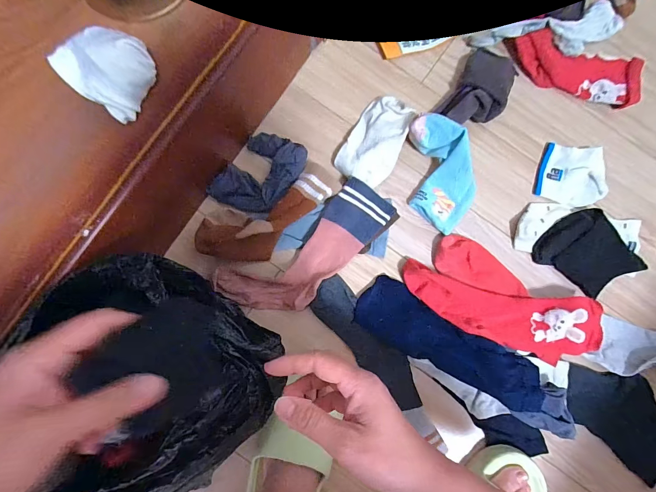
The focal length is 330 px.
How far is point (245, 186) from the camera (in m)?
0.477
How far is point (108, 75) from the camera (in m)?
0.309
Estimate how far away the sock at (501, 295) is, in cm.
47.6
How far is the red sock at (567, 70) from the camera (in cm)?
51.5
